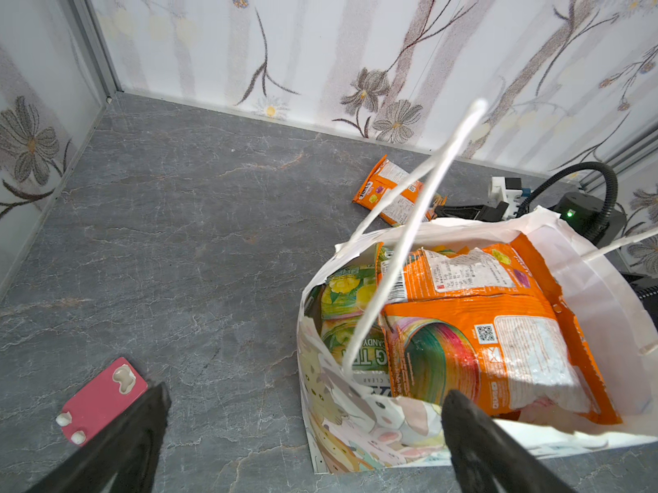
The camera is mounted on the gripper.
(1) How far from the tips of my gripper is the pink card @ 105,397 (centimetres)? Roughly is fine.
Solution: It measures 32 cm.
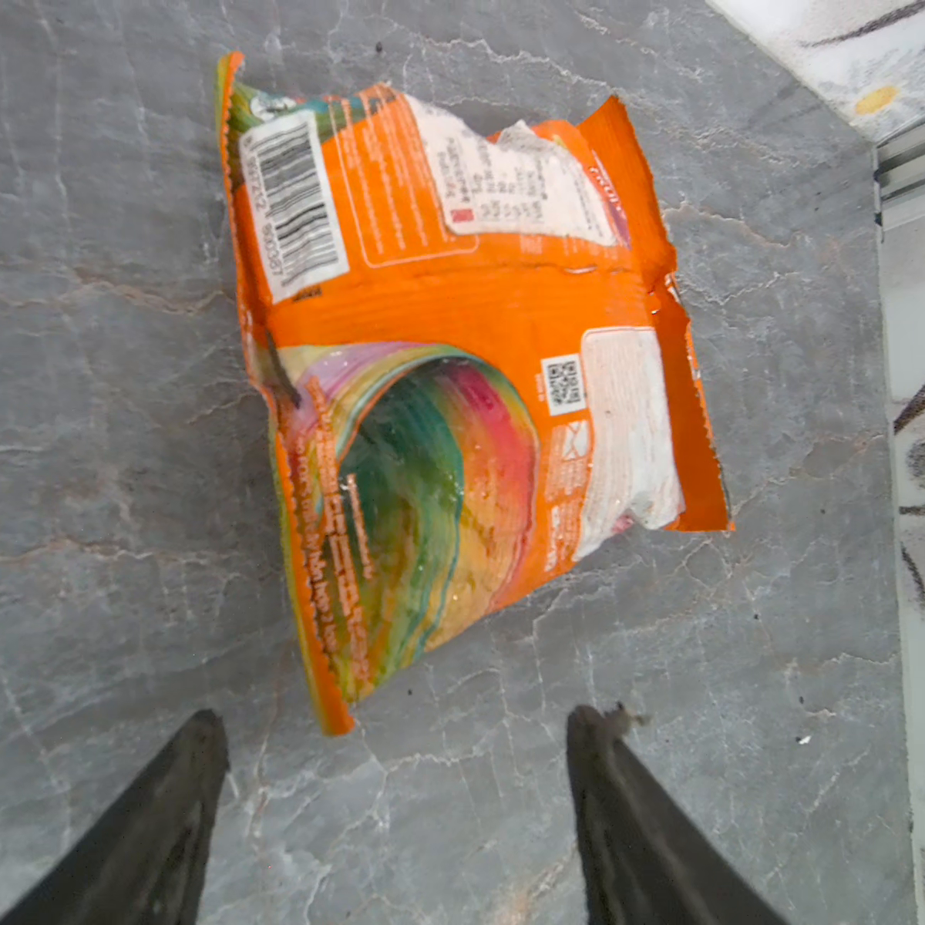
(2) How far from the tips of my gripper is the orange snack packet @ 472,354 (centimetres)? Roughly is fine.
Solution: It measures 7 cm.
